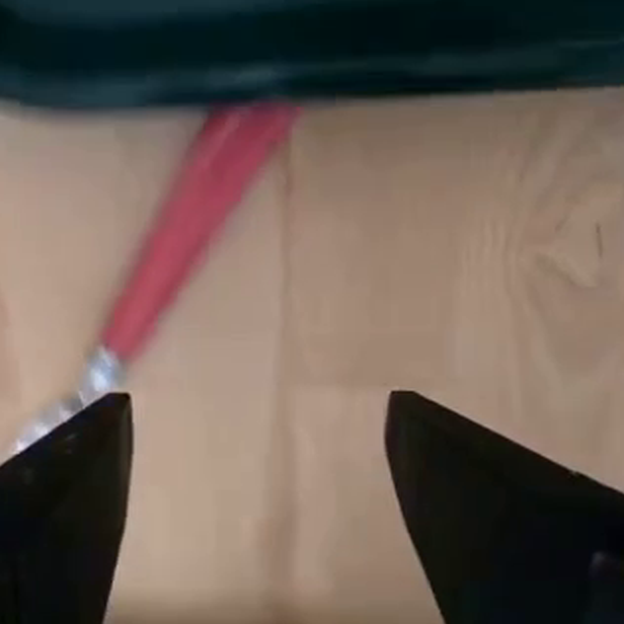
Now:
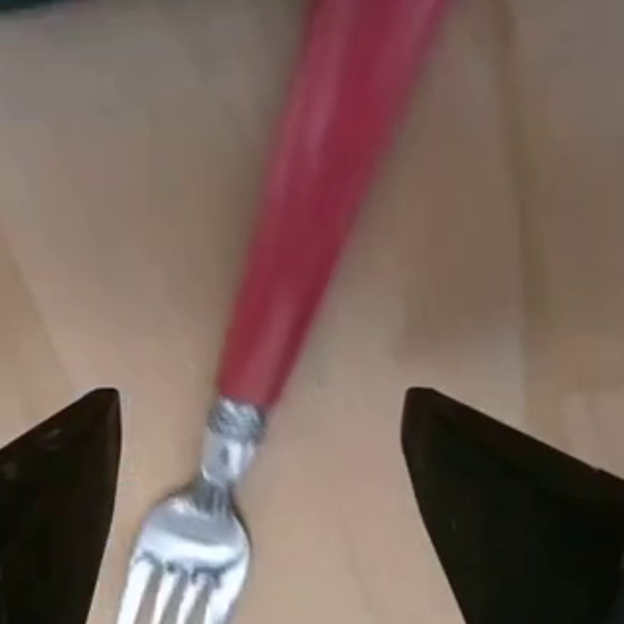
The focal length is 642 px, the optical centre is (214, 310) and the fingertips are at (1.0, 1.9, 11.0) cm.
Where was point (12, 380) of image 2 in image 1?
out of view
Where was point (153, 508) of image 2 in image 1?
[40, 409]
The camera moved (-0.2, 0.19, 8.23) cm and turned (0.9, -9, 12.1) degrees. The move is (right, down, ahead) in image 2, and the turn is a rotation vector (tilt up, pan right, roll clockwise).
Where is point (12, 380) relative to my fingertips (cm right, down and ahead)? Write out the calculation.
Same point in image 1: out of view, so can't triangulate
Depth ≈ 14.0 cm
Right of the camera = (x - centre x) × depth / focal length = (12 - 214) × 14.0 / 642 = -4.4 cm
Down from the camera = (y - centre y) × depth / focal length = (380 - 310) × 14.0 / 642 = 1.5 cm
Offset = (right, down, depth) - fingertips = (-4.4, 1.5, 14.0) - (1.0, 1.9, 11.0) = (-5.4, -0.4, 3.0) cm
Would closing now pinch that exact spot? no
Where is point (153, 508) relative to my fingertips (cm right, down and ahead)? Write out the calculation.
Same point in image 1: (40, 409)
Lens distortion: small
Corrected for the turn = (40, 409) rotated by (-0.9, 9, -12.1) degrees = (168, 440)
Shift in y = 440 - 508 = -68 px
Pixels from centre = 440 - 310 = 130 px
Depth = (focal length × move down - pixels from centre × move ahead) / shift = (642 × 0.19 - 130 × 8.23) / (-68) = (121.98 - 1069.9) / (-68) = -947.92 / (-68) = 13.9 cm
Right of the camera = (x - centre x) × depth / focal length = (153 - 214) × 13.9 / 642 = -1.3 cm
Down from the camera = (y - centre y) × depth / focal length = (508 - 310) × 13.9 / 642 = 4.3 cm
Offset = (right, down, depth) - fingertips = (-1.3, 4.3, 13.9) - (1.0, 1.9, 11.0) = (-2.3, 2.4, 2.9) cm
Would closing now pinch that exact spot? no
